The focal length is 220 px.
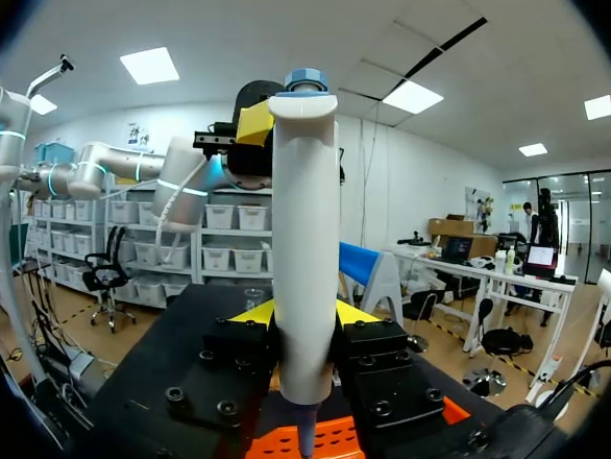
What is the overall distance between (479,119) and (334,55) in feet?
7.468

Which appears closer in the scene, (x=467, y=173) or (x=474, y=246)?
(x=474, y=246)

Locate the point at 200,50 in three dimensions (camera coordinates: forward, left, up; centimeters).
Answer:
(139.7, 101.1, 169.3)

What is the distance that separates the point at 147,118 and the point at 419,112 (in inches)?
149.30

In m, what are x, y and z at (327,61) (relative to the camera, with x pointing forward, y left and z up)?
(1.681, -0.218, 1.638)

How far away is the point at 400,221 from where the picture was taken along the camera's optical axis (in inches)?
121.89

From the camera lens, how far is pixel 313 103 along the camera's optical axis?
6.9 cm

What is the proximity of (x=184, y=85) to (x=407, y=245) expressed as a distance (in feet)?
10.985

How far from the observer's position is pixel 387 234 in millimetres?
3039

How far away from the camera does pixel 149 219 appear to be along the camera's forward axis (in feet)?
6.069

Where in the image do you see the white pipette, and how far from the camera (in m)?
(304,240), 0.081 m

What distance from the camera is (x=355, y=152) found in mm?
2894

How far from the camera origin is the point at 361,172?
9.575ft

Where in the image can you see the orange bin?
(339, 445)

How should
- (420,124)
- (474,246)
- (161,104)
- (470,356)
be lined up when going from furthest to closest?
(420,124) > (474,246) > (161,104) > (470,356)

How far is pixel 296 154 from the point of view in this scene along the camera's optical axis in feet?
0.249

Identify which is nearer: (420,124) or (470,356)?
(470,356)

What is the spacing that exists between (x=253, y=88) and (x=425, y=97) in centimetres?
273.7

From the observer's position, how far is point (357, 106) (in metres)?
2.588
